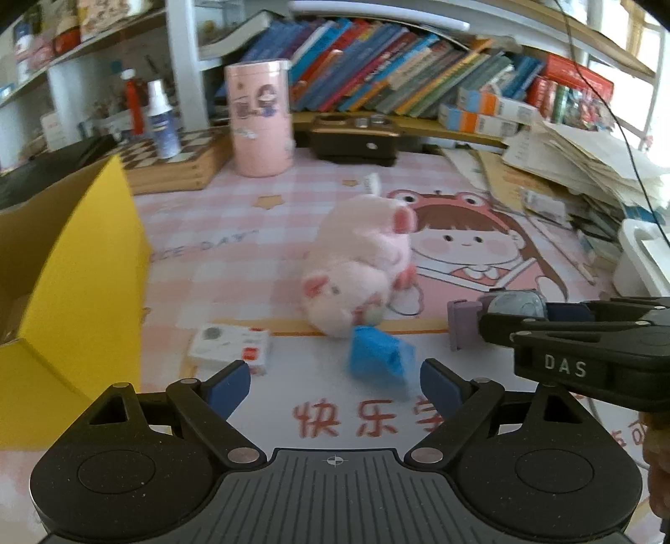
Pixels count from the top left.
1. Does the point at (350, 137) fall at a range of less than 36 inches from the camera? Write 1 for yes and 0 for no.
1
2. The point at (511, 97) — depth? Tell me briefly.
It's about 17.9 inches away.
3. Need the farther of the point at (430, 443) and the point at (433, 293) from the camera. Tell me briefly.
The point at (433, 293), it's more distant.
